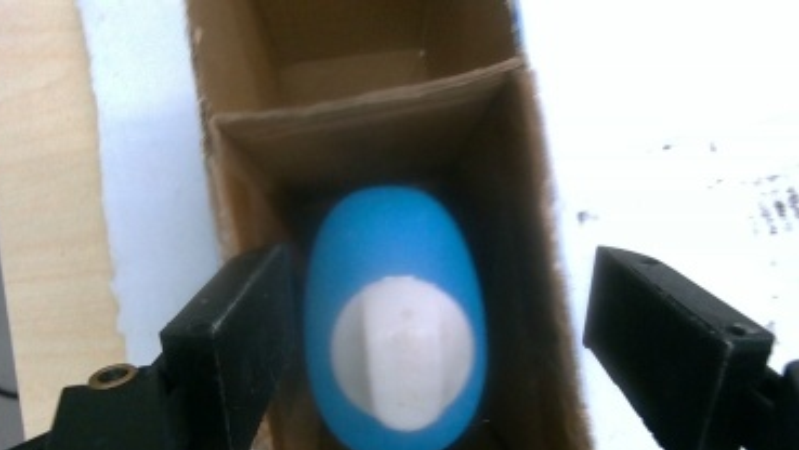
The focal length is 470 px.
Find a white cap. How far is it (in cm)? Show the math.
Location: (401, 351)
Edges: (357, 405), (446, 294)
Size in pixels = sqrt((446 - 357)**2 + (405 - 294)**2) = 142 px
Actual size ~ 3.2 cm
Depth = focal length * actual size / size in pixels = 470 * 3.2 / 142 = 10.6 cm
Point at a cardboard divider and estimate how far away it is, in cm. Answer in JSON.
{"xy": [369, 102], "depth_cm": 14.7}
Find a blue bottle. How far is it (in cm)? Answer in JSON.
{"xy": [395, 260], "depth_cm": 12.1}
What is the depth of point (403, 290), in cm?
10.9
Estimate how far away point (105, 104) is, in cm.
31.3
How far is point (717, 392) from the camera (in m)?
0.07
